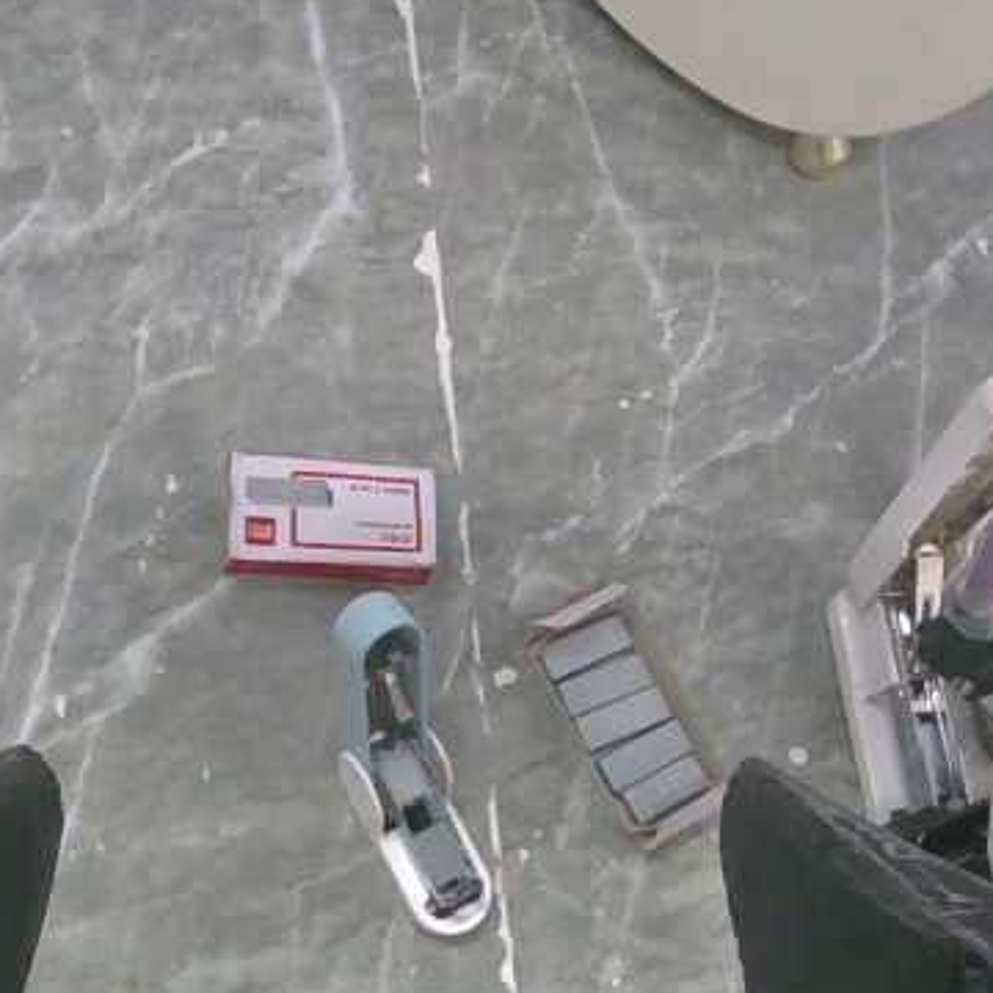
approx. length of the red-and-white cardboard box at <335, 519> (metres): 0.067
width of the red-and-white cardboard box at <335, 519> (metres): 0.040
